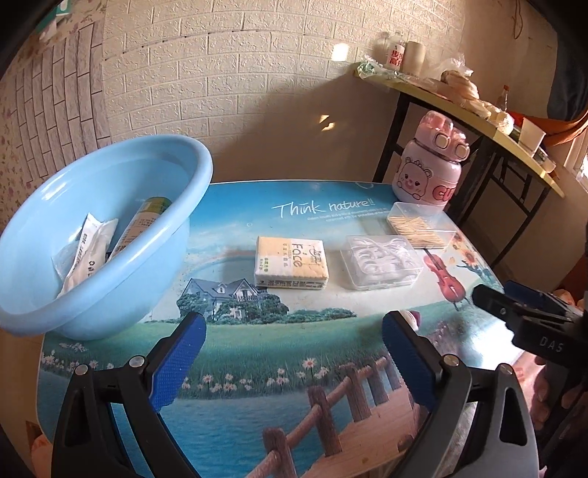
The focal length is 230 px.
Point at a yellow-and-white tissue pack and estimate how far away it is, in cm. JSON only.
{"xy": [284, 263], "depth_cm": 19.0}
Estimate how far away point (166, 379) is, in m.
0.063
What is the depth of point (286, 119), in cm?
70.8
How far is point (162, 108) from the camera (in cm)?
56.1
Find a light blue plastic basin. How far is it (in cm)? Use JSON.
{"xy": [111, 181], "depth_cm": 21.0}
